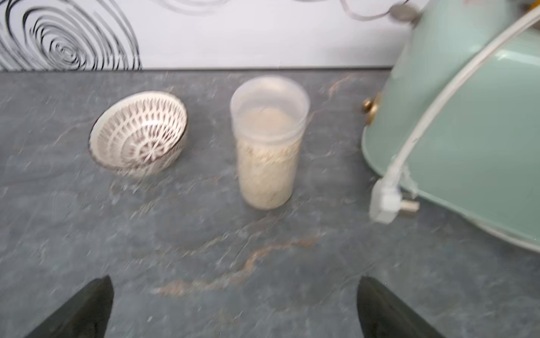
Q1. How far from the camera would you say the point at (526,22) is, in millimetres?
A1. 171

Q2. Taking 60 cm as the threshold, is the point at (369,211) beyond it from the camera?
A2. no

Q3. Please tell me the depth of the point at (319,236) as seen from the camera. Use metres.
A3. 0.278

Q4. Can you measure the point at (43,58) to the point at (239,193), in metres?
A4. 0.492

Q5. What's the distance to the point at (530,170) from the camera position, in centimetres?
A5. 21.6

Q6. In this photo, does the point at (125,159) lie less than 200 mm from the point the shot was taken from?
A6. no

